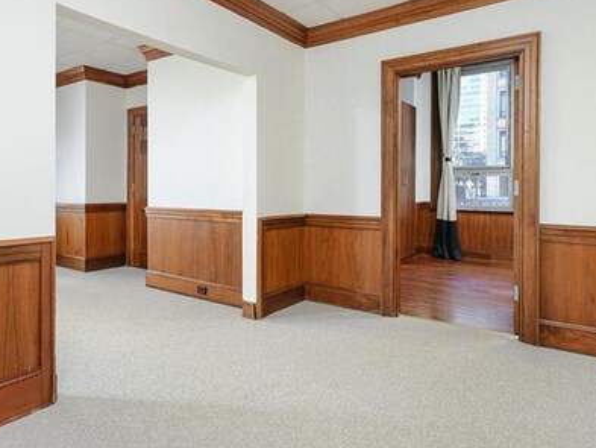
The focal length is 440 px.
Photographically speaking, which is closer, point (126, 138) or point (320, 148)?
point (320, 148)

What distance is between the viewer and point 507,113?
706 cm

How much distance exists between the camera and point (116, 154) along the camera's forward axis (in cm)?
601

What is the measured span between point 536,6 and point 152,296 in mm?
4070

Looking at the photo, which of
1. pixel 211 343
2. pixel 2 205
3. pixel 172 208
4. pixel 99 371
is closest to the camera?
pixel 2 205

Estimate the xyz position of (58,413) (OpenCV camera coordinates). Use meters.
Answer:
(-1.17, 0.92, 2.07)

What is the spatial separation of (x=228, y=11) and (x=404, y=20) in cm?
151

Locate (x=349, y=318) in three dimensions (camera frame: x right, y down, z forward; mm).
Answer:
(411, 788, 3903)

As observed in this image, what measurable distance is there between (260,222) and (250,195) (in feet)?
0.82

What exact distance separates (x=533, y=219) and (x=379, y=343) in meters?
1.40

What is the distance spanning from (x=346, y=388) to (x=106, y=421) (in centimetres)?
125

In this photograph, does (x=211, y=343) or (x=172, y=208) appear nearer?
(x=211, y=343)

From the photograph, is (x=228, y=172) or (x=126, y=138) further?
(x=126, y=138)

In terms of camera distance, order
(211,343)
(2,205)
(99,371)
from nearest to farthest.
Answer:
1. (2,205)
2. (99,371)
3. (211,343)

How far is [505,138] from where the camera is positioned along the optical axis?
23.3 ft

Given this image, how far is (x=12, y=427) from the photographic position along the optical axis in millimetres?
1926

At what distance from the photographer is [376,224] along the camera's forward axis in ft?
13.2

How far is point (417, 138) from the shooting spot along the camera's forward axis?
23.2 ft

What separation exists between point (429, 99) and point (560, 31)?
412 cm

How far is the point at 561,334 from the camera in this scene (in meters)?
3.34

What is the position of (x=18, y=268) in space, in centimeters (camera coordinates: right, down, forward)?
(-135, 21, 199)

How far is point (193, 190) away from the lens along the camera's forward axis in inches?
176

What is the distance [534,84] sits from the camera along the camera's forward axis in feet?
10.8
